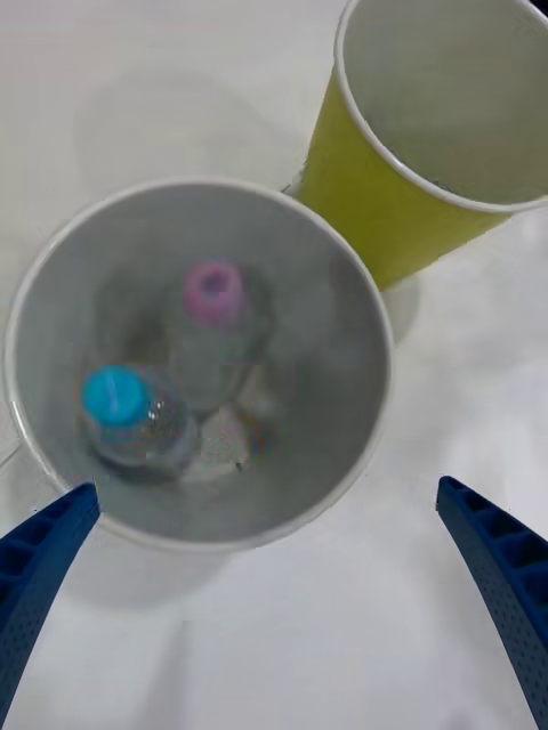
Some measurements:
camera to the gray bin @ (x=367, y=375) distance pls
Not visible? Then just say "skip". 28.0 cm
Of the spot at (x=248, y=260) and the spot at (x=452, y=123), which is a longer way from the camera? The spot at (x=452, y=123)
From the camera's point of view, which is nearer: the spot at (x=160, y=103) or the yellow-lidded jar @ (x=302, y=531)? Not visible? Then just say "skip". skip
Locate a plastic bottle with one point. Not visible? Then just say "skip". (x=217, y=330)
